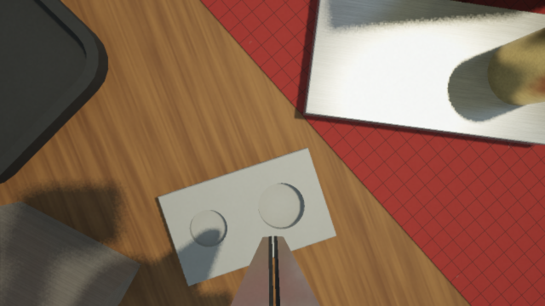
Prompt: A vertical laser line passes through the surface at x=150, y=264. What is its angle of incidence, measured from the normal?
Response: 0°

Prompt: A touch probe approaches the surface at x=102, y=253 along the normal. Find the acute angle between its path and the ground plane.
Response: 0°

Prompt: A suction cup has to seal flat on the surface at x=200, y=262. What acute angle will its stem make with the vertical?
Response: 0°

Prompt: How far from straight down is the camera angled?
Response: 2°

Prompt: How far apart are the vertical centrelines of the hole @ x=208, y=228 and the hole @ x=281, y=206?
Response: 4.1 centimeters

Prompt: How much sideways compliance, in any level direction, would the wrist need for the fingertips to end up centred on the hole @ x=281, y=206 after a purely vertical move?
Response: 0.7 centimeters

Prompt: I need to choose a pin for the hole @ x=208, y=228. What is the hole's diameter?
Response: 2.0 centimeters

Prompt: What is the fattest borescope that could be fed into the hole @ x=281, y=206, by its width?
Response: 2.5 centimeters

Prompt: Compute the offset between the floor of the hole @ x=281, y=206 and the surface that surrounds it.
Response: 0.4 centimeters

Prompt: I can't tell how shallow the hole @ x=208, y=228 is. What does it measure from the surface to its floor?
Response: 0.4 centimeters

